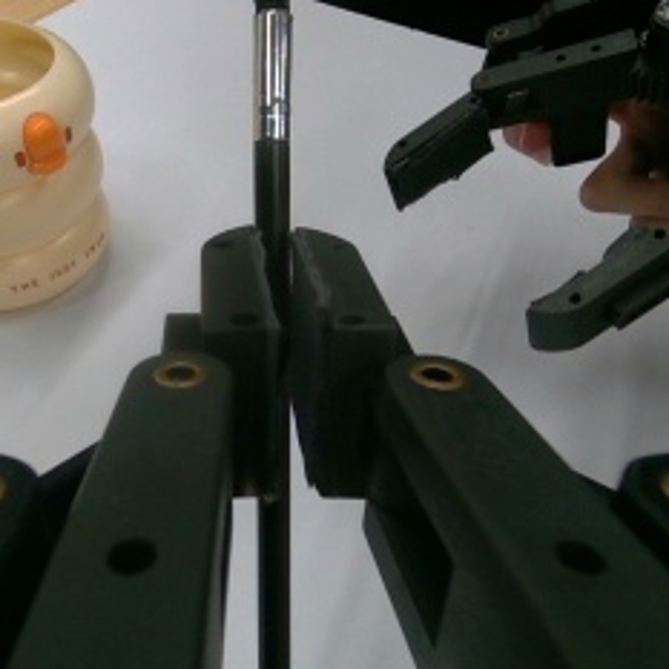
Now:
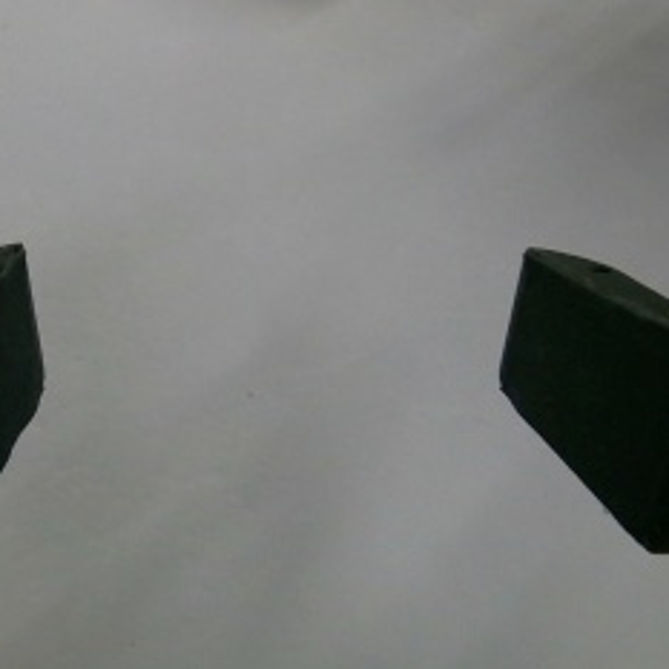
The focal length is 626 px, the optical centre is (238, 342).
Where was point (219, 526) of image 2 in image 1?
out of view
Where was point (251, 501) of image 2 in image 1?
out of view
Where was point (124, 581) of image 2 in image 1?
out of view
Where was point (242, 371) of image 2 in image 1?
out of view
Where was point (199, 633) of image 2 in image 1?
out of view
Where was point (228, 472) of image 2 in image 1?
out of view
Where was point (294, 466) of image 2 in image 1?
out of view
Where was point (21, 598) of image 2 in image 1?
out of view
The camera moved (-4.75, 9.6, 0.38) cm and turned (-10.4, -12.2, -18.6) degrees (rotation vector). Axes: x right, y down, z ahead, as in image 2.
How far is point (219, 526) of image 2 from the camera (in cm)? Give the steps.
In image 1: out of view, so can't triangulate
Depth ≈ 16.3 cm
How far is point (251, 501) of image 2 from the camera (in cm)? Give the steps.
In image 1: out of view, so can't triangulate
Depth ≈ 16.7 cm
